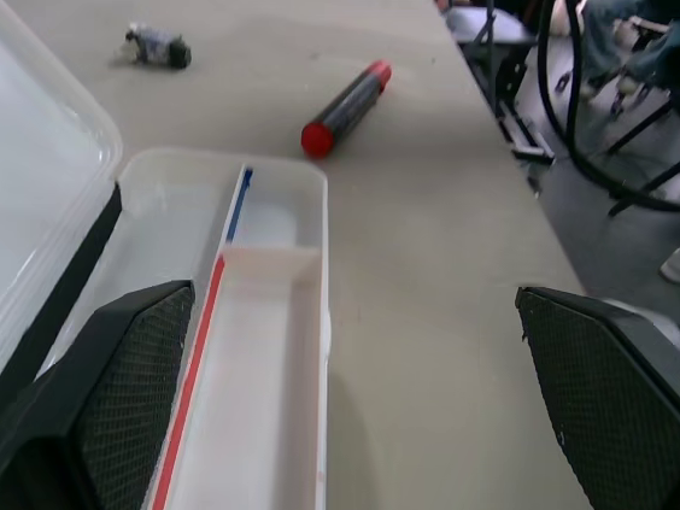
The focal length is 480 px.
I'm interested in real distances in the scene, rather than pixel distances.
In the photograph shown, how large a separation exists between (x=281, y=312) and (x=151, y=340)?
102mm

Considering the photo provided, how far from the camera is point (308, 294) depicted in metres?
0.190

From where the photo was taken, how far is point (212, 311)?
6.93 inches

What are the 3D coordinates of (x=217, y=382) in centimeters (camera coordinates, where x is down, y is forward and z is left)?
(4.3, 15.5, 4.1)

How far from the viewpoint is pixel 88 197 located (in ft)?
0.618

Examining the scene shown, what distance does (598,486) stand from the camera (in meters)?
0.073

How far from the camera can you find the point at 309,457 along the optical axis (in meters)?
0.142

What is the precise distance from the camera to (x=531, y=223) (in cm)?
26.7

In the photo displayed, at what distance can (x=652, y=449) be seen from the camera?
0.206 feet

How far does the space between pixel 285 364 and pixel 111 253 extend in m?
0.086

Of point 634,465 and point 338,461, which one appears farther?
point 338,461

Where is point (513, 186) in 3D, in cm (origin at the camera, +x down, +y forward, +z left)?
(-4.2, 29.5, -10.5)

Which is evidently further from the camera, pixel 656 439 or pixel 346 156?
pixel 346 156

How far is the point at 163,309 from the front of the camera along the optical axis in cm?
8.5

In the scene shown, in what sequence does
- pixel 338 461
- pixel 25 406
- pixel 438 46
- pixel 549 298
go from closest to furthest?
pixel 25 406
pixel 549 298
pixel 338 461
pixel 438 46

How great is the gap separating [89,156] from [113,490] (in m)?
0.169

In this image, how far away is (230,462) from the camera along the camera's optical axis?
13.7 cm

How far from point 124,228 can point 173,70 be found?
7.26 inches

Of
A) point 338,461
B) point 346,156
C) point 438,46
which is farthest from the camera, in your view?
point 438,46

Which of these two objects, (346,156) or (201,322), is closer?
(201,322)

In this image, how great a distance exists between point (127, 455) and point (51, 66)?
186 mm

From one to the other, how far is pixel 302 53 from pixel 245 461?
0.349m

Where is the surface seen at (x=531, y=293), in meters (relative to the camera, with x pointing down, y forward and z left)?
(0.008, 0.101, -0.040)
